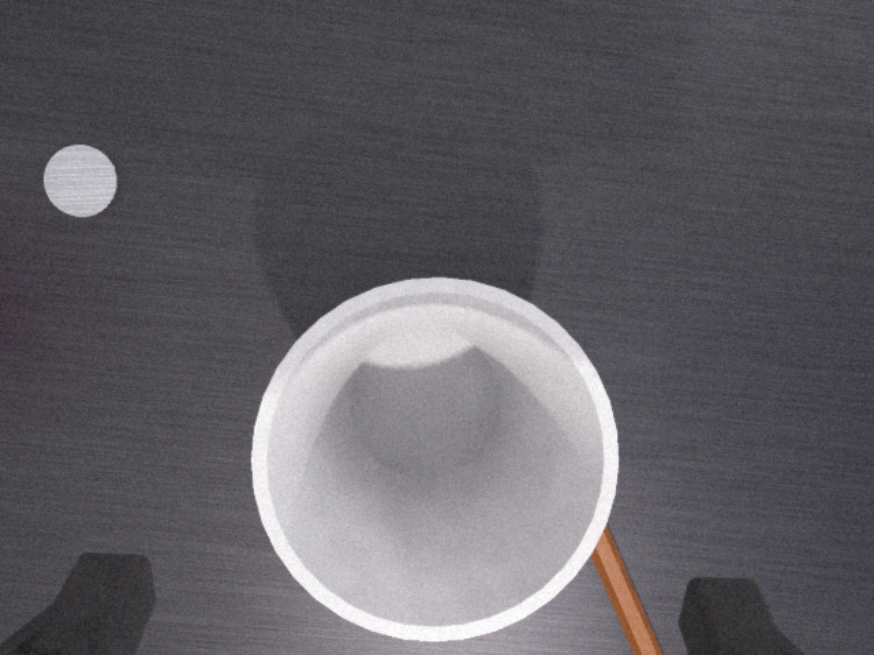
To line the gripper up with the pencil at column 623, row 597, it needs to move 2.4 in to the right.
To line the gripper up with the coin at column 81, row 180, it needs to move 4.2 in to the left.
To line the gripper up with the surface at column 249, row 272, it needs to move 2.3 in to the left.
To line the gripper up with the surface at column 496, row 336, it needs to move 0.7 in to the right.
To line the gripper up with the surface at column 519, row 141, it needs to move 1.0 in to the right.
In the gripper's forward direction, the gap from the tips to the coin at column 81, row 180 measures 5.9 in.
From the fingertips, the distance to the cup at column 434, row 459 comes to 5.3 in.
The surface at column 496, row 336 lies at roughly 8.2 in from the camera.
